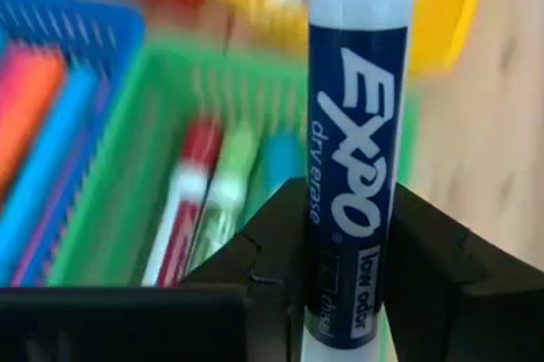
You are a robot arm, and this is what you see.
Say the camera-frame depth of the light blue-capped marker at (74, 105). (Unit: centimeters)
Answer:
20.4 centimeters
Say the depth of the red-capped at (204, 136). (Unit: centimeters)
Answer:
20.6 centimeters
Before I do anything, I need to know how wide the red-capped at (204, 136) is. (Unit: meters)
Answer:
0.016 meters
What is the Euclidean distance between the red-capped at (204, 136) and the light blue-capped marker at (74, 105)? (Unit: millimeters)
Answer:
62 millimeters
